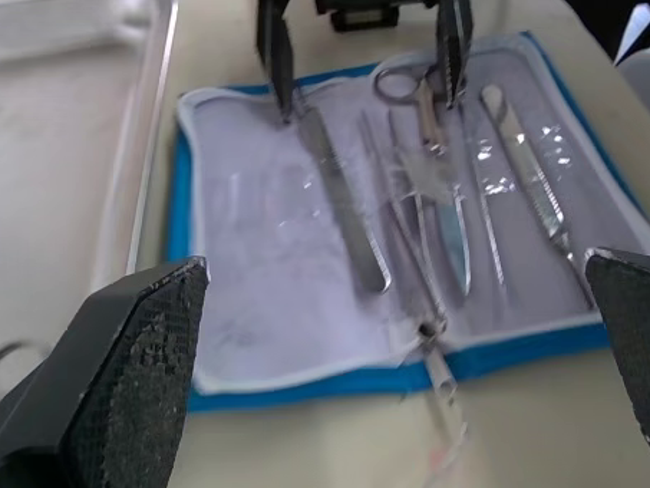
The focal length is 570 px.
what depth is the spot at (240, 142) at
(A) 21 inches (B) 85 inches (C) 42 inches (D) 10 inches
D
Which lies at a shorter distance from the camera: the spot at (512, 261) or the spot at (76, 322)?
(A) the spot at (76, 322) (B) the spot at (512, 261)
A
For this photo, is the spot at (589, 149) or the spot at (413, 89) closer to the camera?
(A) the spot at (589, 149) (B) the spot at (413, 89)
A
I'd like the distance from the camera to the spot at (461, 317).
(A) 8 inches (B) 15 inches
A
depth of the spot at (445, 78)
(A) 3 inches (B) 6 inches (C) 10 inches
C
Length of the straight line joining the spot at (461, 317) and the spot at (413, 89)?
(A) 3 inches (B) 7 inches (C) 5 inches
C
